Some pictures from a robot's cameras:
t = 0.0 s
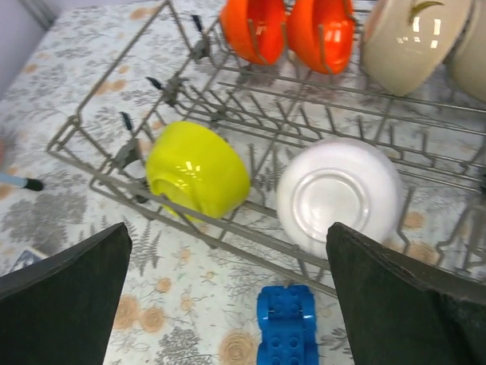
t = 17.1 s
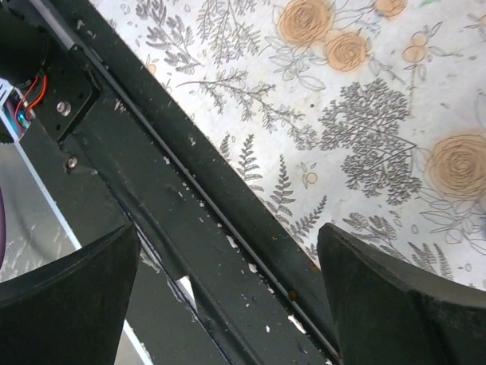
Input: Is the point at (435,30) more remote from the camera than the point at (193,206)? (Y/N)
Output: N
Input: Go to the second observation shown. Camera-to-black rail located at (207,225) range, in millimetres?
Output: 270 mm
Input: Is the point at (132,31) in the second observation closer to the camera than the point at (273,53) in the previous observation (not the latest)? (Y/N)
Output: Y
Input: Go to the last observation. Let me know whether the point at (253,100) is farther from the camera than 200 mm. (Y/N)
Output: Y
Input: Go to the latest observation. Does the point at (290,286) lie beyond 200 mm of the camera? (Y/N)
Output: Y
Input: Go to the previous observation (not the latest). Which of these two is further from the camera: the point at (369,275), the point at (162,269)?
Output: The point at (162,269)
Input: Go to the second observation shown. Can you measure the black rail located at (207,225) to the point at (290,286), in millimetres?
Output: 78 mm
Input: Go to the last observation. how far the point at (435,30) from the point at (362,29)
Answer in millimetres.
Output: 44 mm
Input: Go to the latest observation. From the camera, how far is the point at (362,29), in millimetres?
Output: 239 mm
